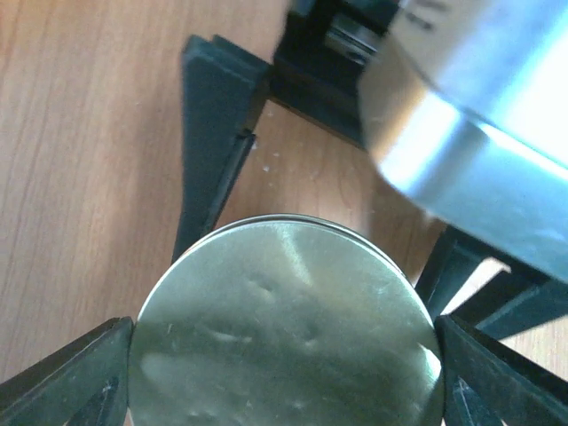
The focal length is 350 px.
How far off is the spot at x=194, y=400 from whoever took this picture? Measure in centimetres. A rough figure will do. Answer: 9 centimetres
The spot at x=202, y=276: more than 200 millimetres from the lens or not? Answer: no
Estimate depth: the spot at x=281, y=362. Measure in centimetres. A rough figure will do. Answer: 9 centimetres
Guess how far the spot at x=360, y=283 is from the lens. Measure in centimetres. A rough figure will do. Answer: 9 centimetres
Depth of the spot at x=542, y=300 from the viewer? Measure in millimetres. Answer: 102 millimetres
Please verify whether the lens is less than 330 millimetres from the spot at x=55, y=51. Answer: yes
